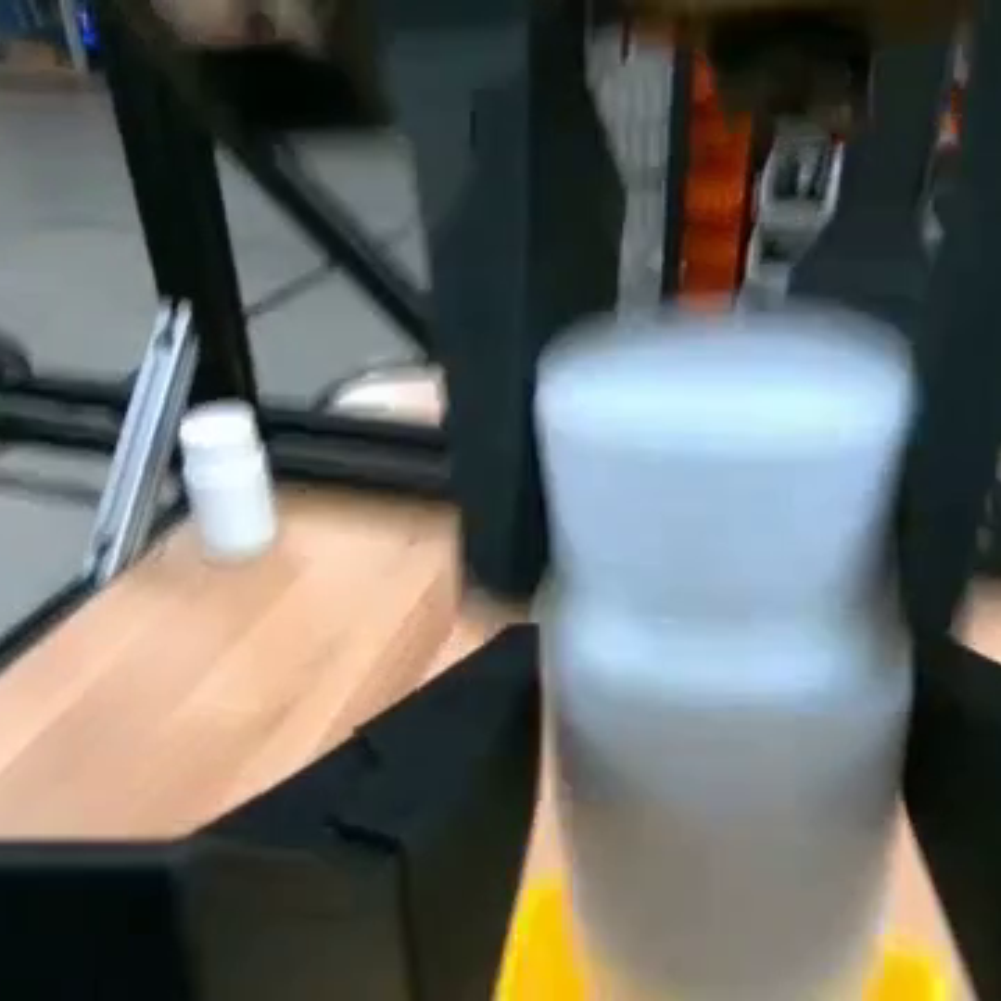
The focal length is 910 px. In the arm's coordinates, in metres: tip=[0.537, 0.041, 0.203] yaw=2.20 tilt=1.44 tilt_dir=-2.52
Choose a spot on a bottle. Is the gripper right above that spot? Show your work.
Bottle: pixel (724, 421)
Going straight down, the gripper lands at: (706, 658)
Offset right in the picture: about -0.003 m
Offset up in the picture: about -0.018 m (measured in the arm's xy plane; from this camera angle, the point appears above the landing spot)
Picture right, in the arm's axes = (cos(yaw), sin(yaw)) = (cos(2.20), sin(2.20)) = (-0.589, 0.808)
Picture up, in the arm's axes = (-sin(yaw), cos(yaw)) = (-0.808, -0.589)
Move = offset right * picture right + offset up * picture up = -0.003 * (-0.589, 0.808) + (-0.018) * (-0.808, -0.589) = (0.016, 0.008) m
New position = tip + move = (0.537, 0.041) + (0.016, 0.008) = (0.553, 0.049) m
Distance to move = sqrt(0.016^2 + 0.008^2) = 0.018 m
Lined up (within 0.02 m)? 0.018 < 0.02, so yes
